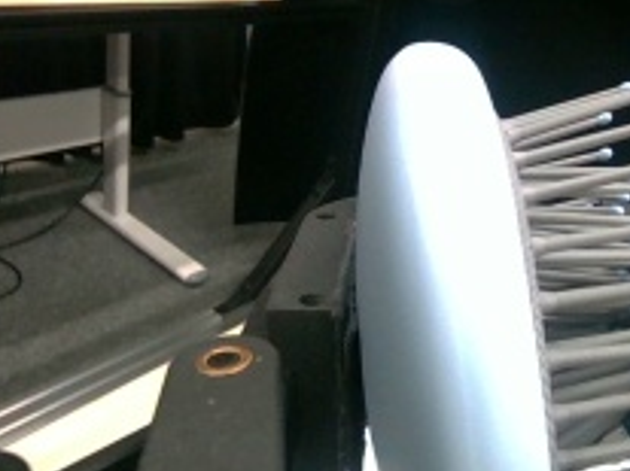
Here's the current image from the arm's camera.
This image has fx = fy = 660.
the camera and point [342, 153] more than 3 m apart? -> no
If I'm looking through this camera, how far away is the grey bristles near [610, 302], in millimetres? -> I'd say 78 mm.
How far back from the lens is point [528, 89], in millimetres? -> It's 1340 mm away.
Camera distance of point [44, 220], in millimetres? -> Maybe 1913 mm.
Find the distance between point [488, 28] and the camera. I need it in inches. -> Around 53.9 in.
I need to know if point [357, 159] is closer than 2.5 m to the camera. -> yes
